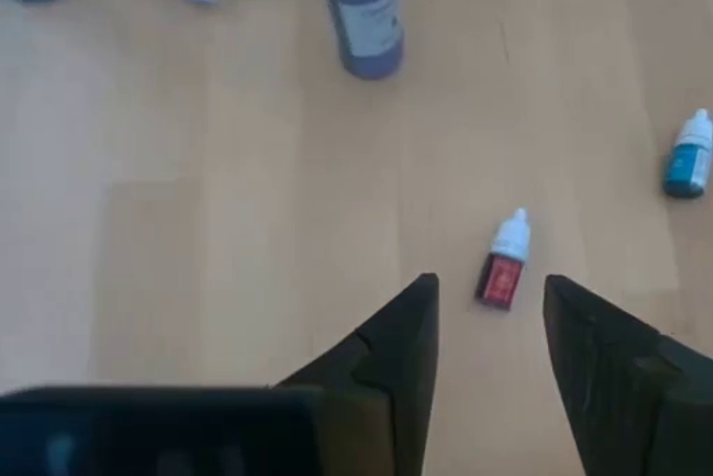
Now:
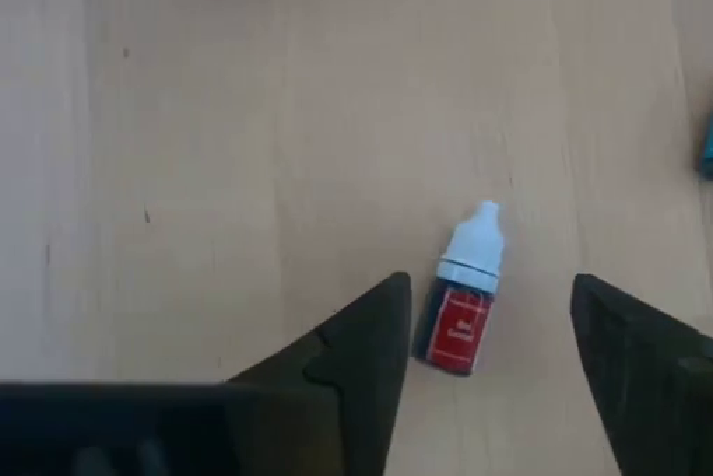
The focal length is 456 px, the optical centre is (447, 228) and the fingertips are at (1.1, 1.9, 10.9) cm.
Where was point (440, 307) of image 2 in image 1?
[492, 268]
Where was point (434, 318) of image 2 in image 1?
[488, 274]
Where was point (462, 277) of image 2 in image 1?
[504, 252]
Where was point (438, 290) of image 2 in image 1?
[489, 259]
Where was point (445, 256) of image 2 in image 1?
[495, 240]
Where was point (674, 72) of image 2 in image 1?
[643, 127]
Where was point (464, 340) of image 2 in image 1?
[506, 288]
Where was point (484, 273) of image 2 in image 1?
[518, 250]
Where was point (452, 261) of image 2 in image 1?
[498, 242]
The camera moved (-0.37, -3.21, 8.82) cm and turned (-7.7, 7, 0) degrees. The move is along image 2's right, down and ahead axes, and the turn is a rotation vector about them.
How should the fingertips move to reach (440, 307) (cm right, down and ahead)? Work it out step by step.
In image 1: (492, 268)
Lens distortion: small
Without the rotation = (492, 268) rotated by (7.7, -7, 0) degrees = (436, 206)
Disparity in y = 206 − 307 = -101 px
Pixels from centre = 206 − 228 = -22 px
Depth = (focal length × move down − pixels from centre × move ahead) / disparity = (456 × (-3.21) − (-22) × 8.82) / (-101) = (-1463.76 − (-194.04)) / (-101) = -1269.72 / (-101) = 12.6 cm
Right of the camera = (x − centre x) × depth / focal length = (440 − 447) × 12.6 / 456 = -0.2 cm
Down from the camera = (y − centre y) × depth / focal length = (307 − 228) × 12.6 / 456 = 2.2 cm
From the fingertips = (right, down, depth) − fingertips = (-0.2, 2.2, 12.6) − (1.1, 1.9, 10.9) = (-1.3, 0.3, 1.7) cm
Between the fingers? maybe
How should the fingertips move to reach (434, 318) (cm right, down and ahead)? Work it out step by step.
In image 1: (488, 274)
Lens distortion: small
Without the rotation = (488, 274) rotated by (7.7, -7, 0) degrees = (432, 212)
Disparity in y = 212 − 318 = -106 px
Pixels from centre = 212 − 228 = -16 px
Depth = (focal length × move down − pixels from centre × move ahead) / disparity = (456 × (-3.21) − (-16) × 8.82) / (-106) = (-1463.76 − (-141.12)) / (-106) = -1322.64 / (-106) = 12.5 cm
Right of the camera = (x − centre x) × depth / focal length = (434 − 447) × 12.5 / 456 = -0.4 cm
Down from the camera = (y − centre y) × depth / focal length = (318 − 228) × 12.5 / 456 = 2.5 cm
From the fingertips = (right, down, depth) − fingertips = (-0.4, 2.5, 12.5) − (1.1, 1.9, 10.9) = (-1.5, 0.6, 1.6) cm
Between the fingers? maybe
